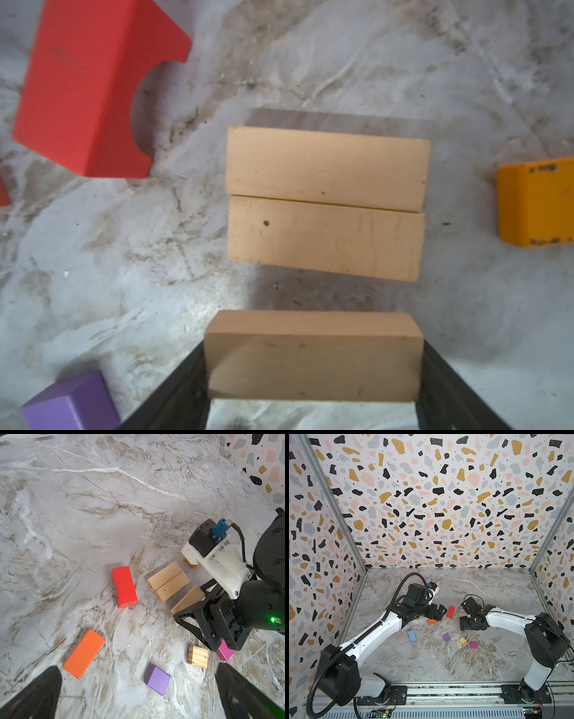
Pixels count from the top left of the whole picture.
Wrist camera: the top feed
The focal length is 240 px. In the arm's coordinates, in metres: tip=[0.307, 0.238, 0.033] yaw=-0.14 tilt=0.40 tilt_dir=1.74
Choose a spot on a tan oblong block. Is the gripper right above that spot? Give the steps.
Tan oblong block: pixel (313, 356)
Spot straight below the gripper: (310, 350)
Error right in the image ≈ 0.002 m
Error up in the image ≈ 0.005 m (as if seen from straight overhead; perspective puts the point's pixel below the landing spot)
Image right, in the arm's axes = (cos(yaw), sin(yaw)) = (cos(-0.14), sin(-0.14)) = (0.990, -0.140)
Image up, in the arm's axes = (-sin(yaw), cos(yaw)) = (0.140, 0.990)
Move = error right × image right + error up × image up = 0.002 × (0.990, -0.140) + 0.005 × (0.140, 0.990) = (0.003, 0.005) m
Target = tip + move = (0.307, 0.238) + (0.003, 0.005) = (0.310, 0.243) m
Distance to move = √(0.003² + 0.005²) = 0.006 m
Lined up (within 0.02 m)? 0.006 < 0.02, so yes
